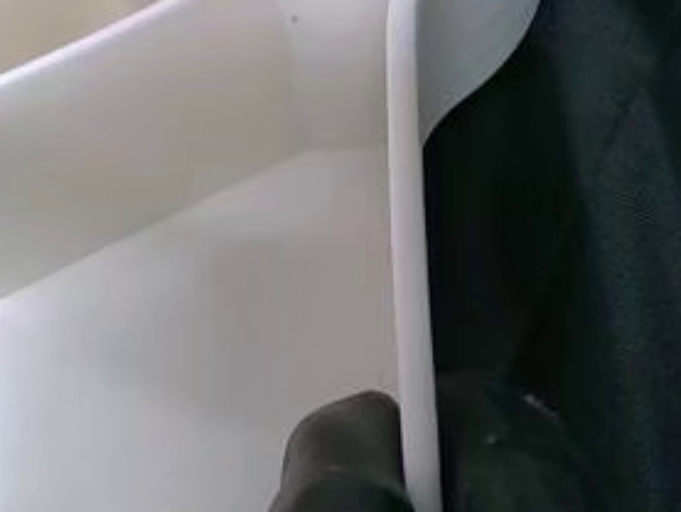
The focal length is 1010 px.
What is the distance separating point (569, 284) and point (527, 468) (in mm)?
60

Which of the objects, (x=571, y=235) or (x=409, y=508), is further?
(x=571, y=235)

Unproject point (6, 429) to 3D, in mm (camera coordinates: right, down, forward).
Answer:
(-47, 24, 138)

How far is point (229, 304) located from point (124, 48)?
0.121 ft

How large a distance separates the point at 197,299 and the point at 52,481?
0.03 metres

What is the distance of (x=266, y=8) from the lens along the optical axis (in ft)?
0.39

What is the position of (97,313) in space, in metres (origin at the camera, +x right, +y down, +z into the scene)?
(-0.035, 0.008, 0.142)

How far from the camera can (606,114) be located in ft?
0.44

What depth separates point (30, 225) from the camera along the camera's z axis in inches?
5.37

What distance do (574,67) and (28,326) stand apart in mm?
85

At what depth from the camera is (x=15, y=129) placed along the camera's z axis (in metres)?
0.12

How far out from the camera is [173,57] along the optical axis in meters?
0.12

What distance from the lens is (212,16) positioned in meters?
0.12

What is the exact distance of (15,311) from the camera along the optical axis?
0.477 feet

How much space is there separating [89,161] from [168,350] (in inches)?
1.08

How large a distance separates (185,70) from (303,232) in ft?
0.09

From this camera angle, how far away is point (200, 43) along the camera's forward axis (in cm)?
12.1

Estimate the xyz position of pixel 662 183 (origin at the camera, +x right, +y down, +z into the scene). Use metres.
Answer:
(0.041, -0.009, 0.128)

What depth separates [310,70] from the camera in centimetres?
12.7
